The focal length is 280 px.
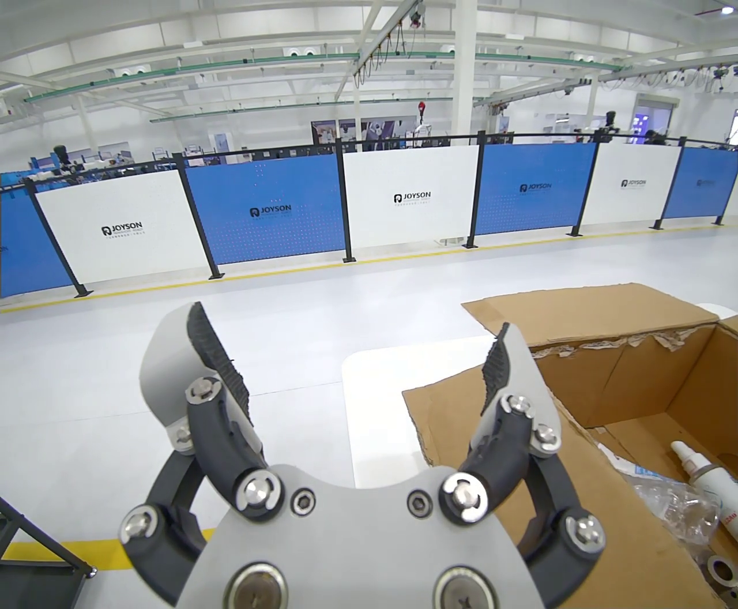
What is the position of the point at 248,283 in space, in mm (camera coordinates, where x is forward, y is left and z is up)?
(2591, 1035, 256)

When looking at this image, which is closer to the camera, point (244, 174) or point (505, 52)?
point (244, 174)

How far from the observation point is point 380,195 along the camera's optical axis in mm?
2721

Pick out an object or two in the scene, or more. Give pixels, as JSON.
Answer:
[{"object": "clear bottle", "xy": [669, 502]}, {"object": "white bottle", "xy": [700, 467]}]

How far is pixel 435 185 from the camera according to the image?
2759 millimetres

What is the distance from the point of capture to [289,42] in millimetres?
6491

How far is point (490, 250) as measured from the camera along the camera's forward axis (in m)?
2.979

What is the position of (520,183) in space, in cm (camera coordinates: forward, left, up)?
(288.4, -173.8, 136.2)

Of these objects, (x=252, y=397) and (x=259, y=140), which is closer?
(x=252, y=397)

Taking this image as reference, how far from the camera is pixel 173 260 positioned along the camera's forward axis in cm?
269.0

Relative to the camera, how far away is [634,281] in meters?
2.186

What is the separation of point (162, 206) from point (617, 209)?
5.076 metres

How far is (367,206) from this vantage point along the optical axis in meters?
2.748

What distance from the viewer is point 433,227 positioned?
2.940 metres

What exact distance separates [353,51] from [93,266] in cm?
843.1

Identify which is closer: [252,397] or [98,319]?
[252,397]

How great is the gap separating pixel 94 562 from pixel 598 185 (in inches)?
191.31

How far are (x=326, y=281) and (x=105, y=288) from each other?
7.700ft
